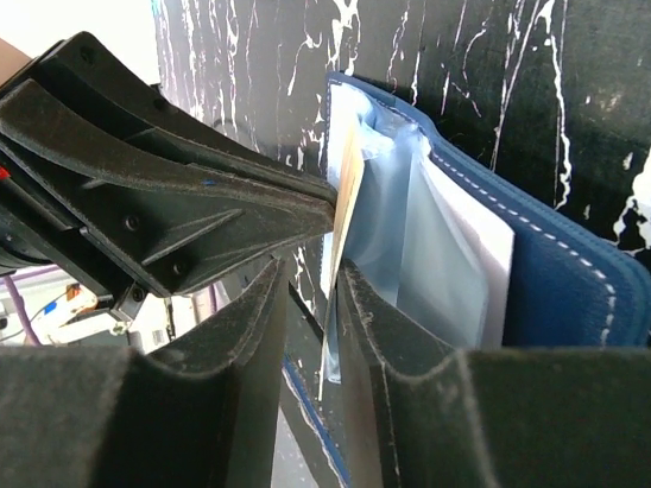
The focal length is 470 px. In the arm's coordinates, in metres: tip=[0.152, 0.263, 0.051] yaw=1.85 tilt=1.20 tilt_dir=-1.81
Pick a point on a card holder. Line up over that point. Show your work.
Card holder: at (580, 292)
Where the gripper would land: (414, 247)
Offset right in the picture ≈ 0.072 m
Offset up in the picture ≈ 0.027 m (measured parallel to the ground, though from here the point appears below the landing spot)
Picture right, in the arm's axes = (cos(yaw), sin(yaw)) = (cos(1.85), sin(1.85)) = (-0.276, 0.961)
Picture up, in the arm's axes = (-sin(yaw), cos(yaw)) = (-0.961, -0.276)
Move = offset right * picture right + offset up * picture up = 0.072 * (-0.276, 0.961) + 0.027 * (-0.961, -0.276) = (-0.046, 0.062) m
New position = tip + move = (0.152, 0.263) + (-0.046, 0.062) = (0.106, 0.325) m
Length of the move = sqrt((-0.046)^2 + 0.062^2) = 0.077 m
Lined up to begin with (within 0.02 m)? 0.077 >= 0.02, so no
